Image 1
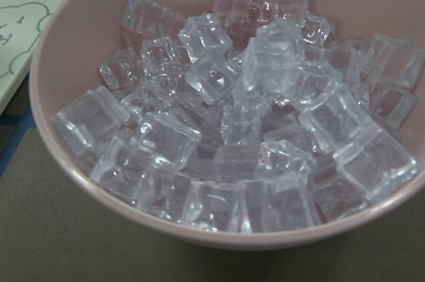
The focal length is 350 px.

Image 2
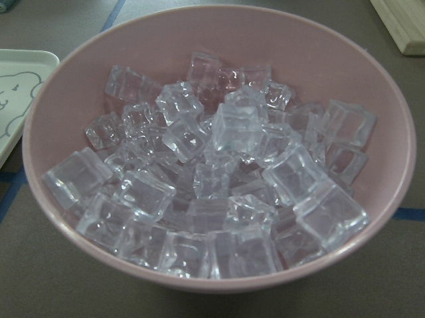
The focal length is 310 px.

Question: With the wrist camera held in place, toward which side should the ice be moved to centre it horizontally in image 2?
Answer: Right

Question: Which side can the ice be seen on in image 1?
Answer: Left

